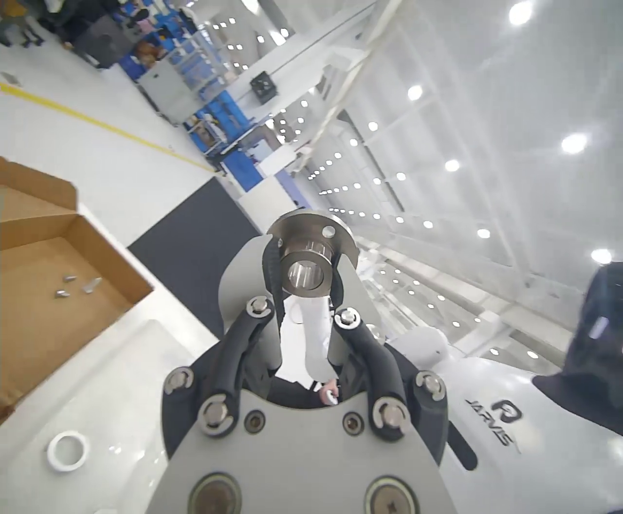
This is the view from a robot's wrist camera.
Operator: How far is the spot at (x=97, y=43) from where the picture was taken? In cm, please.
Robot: 286
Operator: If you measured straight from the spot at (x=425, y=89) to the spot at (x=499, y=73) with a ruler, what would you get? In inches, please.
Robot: 51
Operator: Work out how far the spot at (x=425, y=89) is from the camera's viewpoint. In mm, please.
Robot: 3969
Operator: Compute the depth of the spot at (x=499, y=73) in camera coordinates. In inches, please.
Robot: 113
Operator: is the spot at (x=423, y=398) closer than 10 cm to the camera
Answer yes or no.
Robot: yes
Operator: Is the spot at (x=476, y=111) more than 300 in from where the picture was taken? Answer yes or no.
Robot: no
